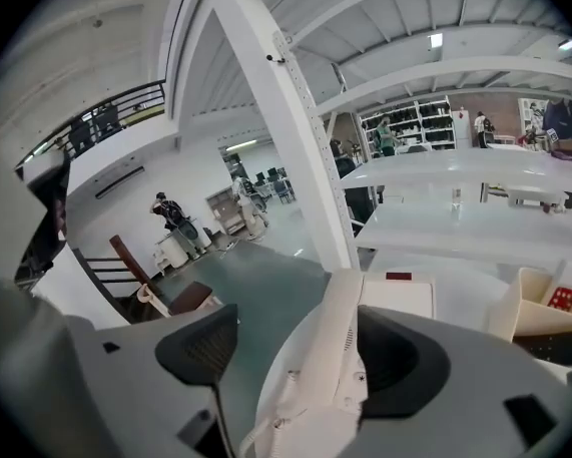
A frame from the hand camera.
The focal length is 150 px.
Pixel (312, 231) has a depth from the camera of 1.09 m.
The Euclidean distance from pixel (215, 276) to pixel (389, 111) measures 6.24 m.
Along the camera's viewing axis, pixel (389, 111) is 3.45 m out.
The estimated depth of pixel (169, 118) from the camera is 2.02 m.
